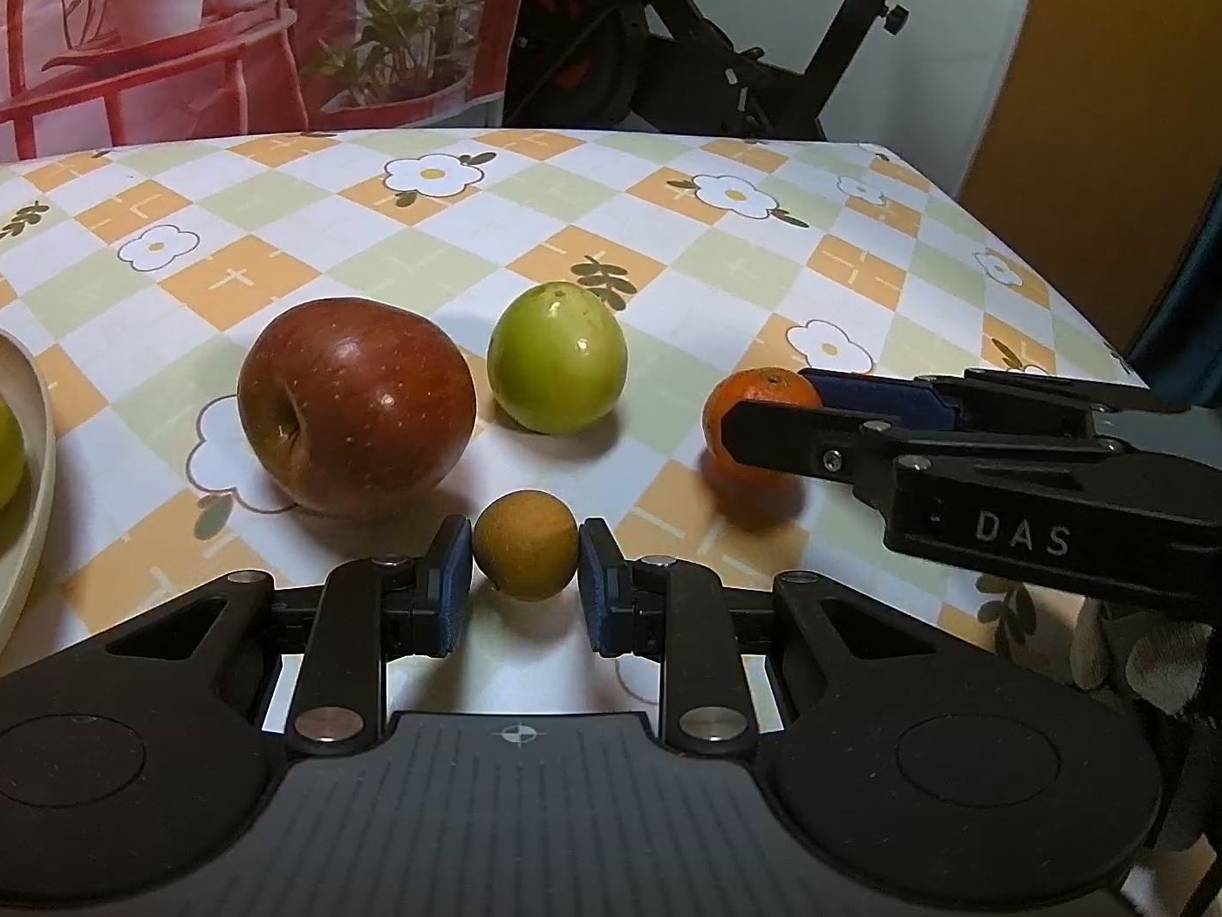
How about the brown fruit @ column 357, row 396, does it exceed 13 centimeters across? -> no
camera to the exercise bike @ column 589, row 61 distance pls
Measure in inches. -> 46.8 inches
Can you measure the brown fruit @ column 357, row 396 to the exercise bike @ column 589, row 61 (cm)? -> 122.9 centimeters
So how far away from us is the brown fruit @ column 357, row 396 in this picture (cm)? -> 15.3 centimeters
